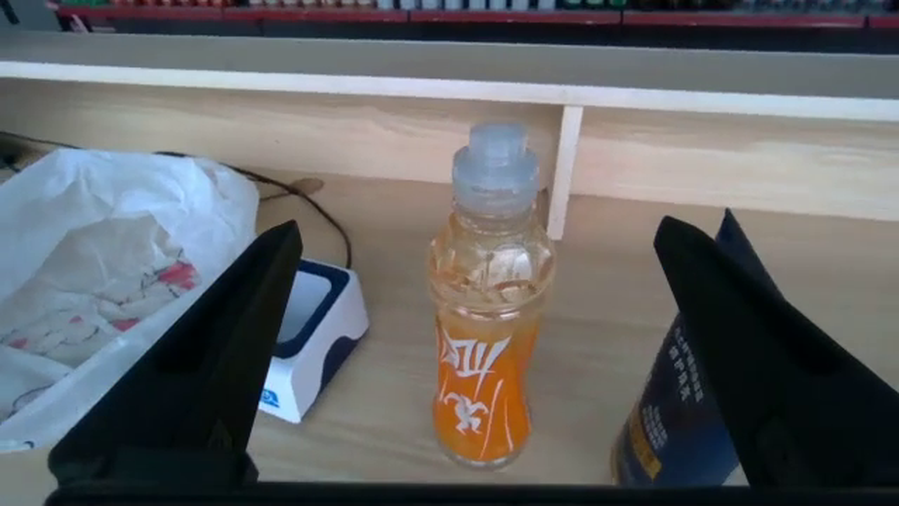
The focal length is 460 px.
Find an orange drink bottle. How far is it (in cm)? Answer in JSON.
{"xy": [490, 352], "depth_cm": 24.5}
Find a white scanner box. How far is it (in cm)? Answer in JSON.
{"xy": [312, 338], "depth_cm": 33.7}
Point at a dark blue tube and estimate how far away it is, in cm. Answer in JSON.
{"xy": [681, 415], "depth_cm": 22.2}
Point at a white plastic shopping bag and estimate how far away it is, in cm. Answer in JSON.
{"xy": [99, 281], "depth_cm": 48.7}
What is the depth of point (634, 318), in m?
0.433
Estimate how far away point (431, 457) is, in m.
0.333
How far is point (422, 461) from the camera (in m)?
0.332
